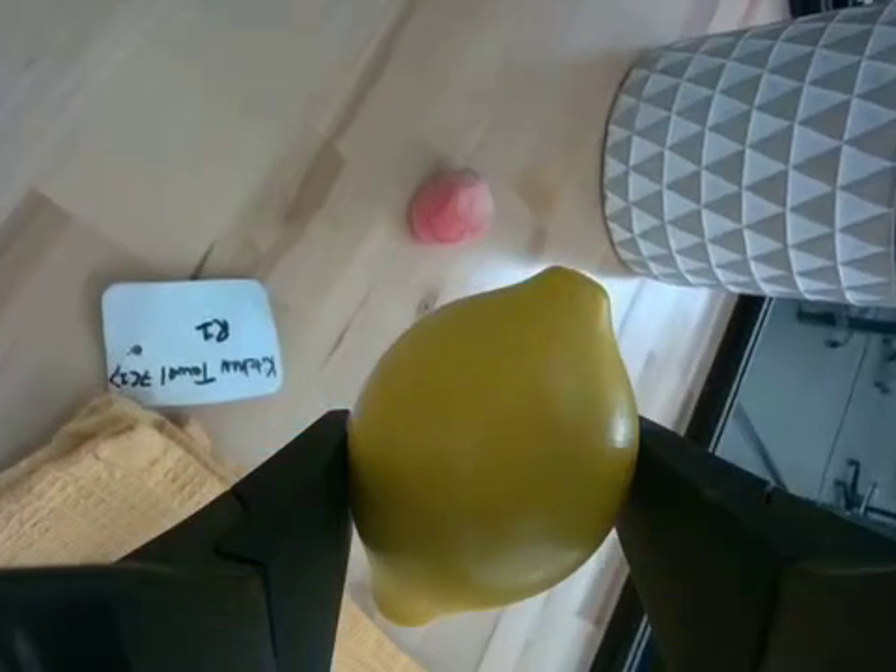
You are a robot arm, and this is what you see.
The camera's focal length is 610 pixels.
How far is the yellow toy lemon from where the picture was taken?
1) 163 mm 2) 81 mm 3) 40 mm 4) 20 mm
2
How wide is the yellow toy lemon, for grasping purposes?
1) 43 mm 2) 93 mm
1
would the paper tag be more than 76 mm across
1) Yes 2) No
2
